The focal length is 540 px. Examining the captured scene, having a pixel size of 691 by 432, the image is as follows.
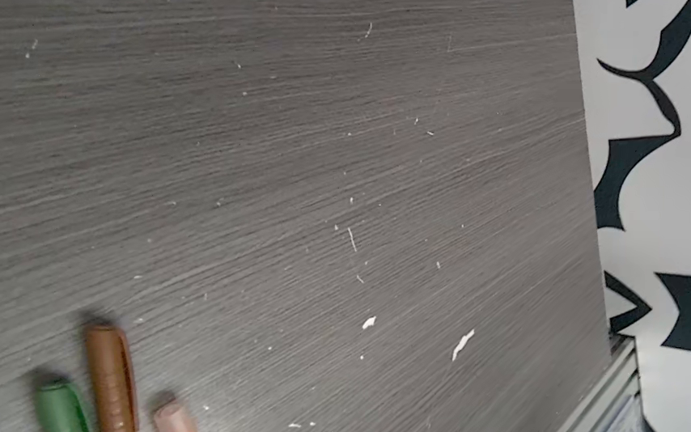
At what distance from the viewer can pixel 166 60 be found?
11.36 inches

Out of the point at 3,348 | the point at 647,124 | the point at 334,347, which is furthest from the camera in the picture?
the point at 647,124

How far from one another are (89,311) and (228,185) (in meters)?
0.09

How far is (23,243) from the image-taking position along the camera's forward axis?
250 millimetres

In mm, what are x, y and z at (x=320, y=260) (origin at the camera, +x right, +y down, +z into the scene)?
(-13, 26, 351)

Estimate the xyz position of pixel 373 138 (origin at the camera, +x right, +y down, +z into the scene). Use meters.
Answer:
(0.023, -0.051, 0.381)

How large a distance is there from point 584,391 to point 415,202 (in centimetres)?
35.6

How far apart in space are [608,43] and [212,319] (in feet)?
1.81

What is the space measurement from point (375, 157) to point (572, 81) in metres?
0.33

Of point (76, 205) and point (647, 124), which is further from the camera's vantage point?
point (647, 124)

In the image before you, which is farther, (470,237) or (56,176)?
(470,237)

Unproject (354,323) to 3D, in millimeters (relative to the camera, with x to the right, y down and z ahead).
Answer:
(10, 68, 370)

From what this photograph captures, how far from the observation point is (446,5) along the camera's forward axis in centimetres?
43.4

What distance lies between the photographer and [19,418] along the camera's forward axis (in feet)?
0.82

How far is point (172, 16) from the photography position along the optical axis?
11.44 inches

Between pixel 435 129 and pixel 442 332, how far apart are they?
6.02 inches

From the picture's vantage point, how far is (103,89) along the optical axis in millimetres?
270

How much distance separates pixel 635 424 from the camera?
0.68 metres

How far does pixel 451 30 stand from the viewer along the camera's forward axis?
44.0 centimetres

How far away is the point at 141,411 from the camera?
0.28m

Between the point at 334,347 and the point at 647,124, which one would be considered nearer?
the point at 334,347

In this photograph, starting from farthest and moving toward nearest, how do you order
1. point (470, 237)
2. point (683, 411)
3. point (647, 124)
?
point (683, 411)
point (647, 124)
point (470, 237)

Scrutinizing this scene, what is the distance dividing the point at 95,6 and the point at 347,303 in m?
0.21
